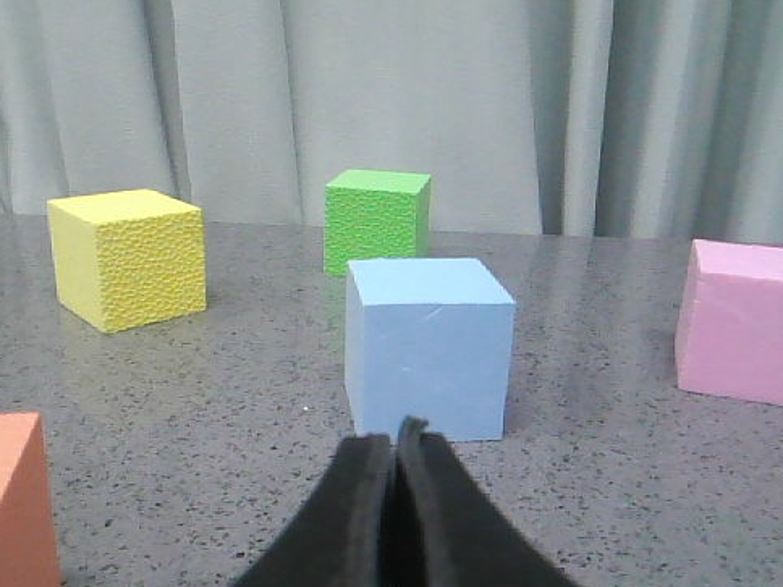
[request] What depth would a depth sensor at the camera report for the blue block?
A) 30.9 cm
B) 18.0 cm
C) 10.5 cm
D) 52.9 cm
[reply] A
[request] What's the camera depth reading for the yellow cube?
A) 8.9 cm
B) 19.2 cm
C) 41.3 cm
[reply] C
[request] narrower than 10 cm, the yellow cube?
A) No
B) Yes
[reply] B
